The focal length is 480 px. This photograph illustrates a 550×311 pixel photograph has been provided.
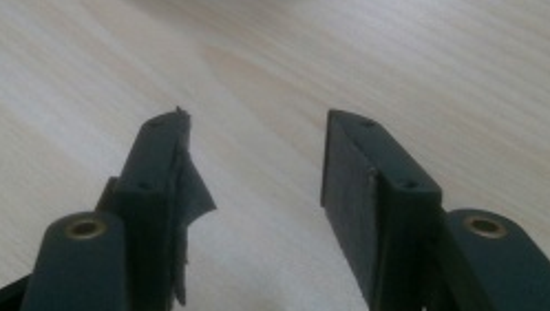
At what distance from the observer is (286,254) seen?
151mm

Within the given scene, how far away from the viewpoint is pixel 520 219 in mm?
169

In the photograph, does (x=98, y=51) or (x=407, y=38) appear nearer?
(x=98, y=51)

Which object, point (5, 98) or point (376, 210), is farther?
point (5, 98)

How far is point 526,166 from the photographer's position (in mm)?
179

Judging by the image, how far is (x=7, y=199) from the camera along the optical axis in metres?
0.144

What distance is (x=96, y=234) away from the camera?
66 millimetres

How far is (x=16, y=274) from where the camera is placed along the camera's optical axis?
0.135 meters

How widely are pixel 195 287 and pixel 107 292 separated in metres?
0.089

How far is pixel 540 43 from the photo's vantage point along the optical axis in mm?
208

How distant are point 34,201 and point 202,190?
0.053 m

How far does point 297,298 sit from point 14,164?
0.099 m

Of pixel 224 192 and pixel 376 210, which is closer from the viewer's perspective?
pixel 376 210

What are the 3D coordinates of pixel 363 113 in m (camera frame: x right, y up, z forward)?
(0.031, 0.016, 0.179)

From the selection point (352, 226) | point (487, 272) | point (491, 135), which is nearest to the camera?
point (487, 272)

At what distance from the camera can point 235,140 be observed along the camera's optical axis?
0.166 metres

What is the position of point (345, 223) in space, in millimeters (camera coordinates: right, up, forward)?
(13, -13, 99)

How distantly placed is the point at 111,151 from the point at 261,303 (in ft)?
0.225

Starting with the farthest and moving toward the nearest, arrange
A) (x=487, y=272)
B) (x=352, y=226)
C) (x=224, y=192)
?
(x=224, y=192) > (x=352, y=226) > (x=487, y=272)

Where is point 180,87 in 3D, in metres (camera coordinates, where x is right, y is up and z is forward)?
(-0.035, 0.025, 0.172)

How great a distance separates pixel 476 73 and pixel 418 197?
136 mm

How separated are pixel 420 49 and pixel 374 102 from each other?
35 millimetres

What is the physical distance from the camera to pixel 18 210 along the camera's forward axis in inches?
5.62
